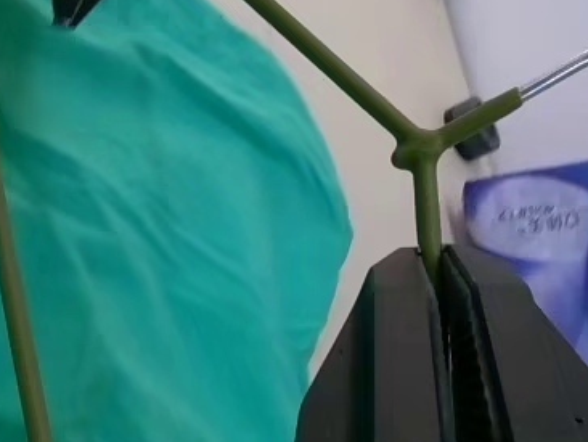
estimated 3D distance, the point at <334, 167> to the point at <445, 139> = 312 millimetres.
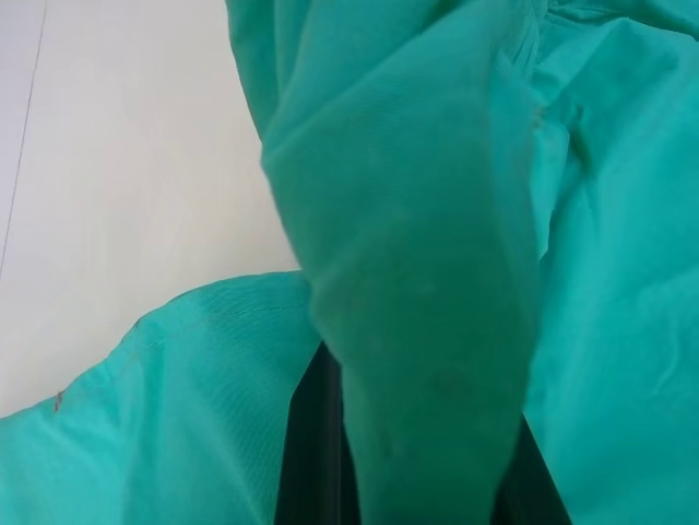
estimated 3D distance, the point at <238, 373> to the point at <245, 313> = 15 millimetres.
